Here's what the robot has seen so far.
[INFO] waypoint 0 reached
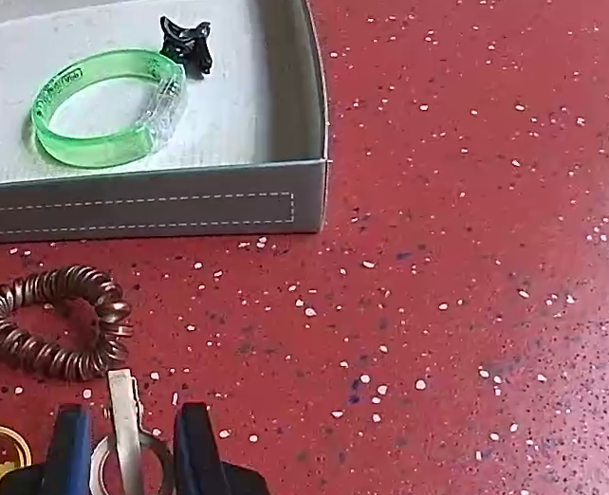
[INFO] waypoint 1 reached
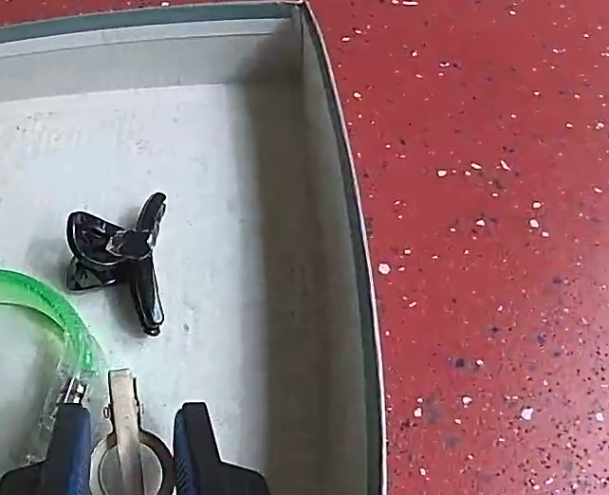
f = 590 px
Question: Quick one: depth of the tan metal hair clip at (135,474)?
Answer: About 0.124 meters.

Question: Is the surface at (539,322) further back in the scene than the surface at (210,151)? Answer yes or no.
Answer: No.

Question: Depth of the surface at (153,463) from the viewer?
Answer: About 0.133 meters.

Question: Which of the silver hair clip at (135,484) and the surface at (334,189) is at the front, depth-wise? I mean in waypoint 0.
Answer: The silver hair clip at (135,484).

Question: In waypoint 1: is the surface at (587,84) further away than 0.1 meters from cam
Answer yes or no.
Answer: Yes.

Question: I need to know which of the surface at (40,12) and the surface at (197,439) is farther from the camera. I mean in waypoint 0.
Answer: The surface at (40,12).

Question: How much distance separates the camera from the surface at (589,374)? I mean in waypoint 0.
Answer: About 0.186 meters.

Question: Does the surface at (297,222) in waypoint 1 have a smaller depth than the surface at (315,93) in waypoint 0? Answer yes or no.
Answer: Yes.

